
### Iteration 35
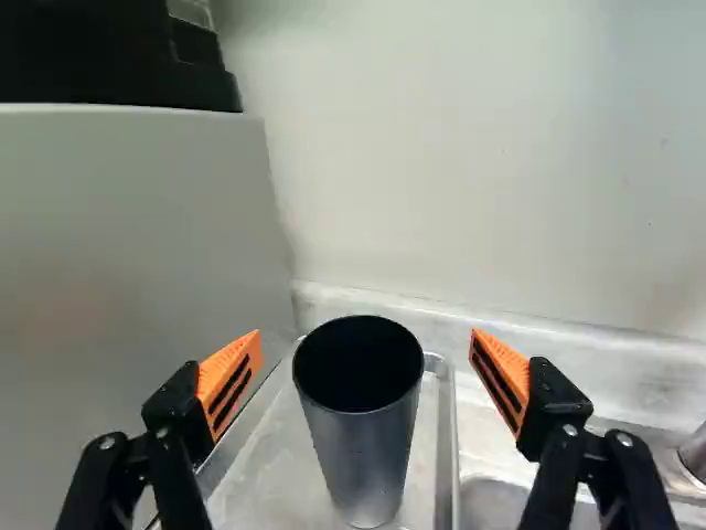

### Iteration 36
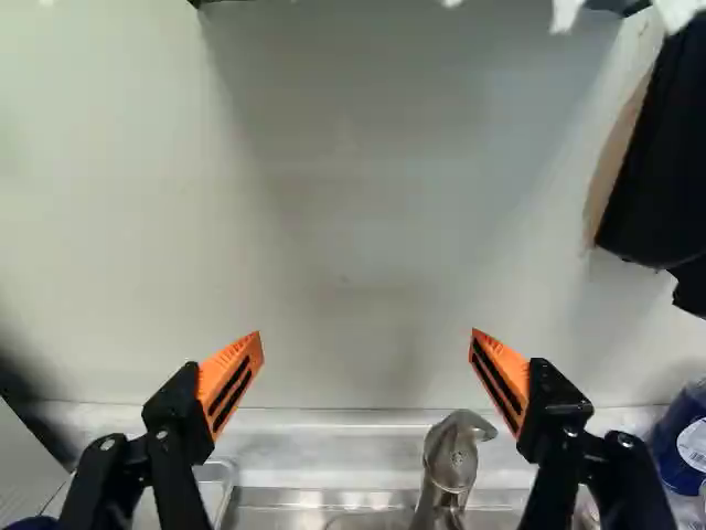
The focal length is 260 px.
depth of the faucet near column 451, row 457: 22.3 centimetres
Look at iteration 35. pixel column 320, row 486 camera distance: 25.6 centimetres
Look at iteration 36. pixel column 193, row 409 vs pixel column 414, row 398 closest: pixel column 193, row 409
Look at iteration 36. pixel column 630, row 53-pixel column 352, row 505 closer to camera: pixel column 630, row 53
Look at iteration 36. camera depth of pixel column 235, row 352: 15.0 centimetres
